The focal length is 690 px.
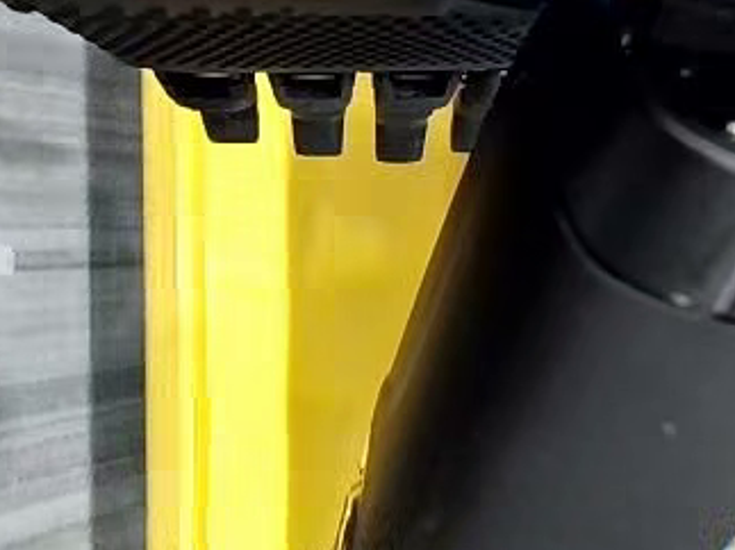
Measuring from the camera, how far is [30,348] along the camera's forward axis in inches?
22.81

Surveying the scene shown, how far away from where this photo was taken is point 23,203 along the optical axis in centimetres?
55.9

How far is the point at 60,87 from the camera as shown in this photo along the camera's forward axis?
0.565 meters

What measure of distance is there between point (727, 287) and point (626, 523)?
0.026 m

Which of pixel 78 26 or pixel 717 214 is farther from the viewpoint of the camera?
pixel 78 26

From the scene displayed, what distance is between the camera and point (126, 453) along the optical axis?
65.0 centimetres

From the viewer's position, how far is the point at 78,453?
2.029ft

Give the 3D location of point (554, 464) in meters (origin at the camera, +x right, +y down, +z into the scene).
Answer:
(0.017, 0.017, 0.063)

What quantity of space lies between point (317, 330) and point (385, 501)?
1.526ft

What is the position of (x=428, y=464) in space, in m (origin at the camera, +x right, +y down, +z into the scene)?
(0.006, 0.018, 0.069)

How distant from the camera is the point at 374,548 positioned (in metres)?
0.078

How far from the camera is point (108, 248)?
613 millimetres

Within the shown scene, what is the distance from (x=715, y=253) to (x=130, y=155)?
2.046 feet

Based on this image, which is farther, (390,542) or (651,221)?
(390,542)

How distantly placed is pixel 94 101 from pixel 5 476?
31.9cm

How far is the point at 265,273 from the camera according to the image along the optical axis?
1.651 feet

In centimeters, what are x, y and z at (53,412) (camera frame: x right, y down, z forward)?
(-26.6, 11.5, 59.9)

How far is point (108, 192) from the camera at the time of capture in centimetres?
60.7

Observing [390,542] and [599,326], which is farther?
[390,542]

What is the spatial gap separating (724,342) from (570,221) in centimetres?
1.5
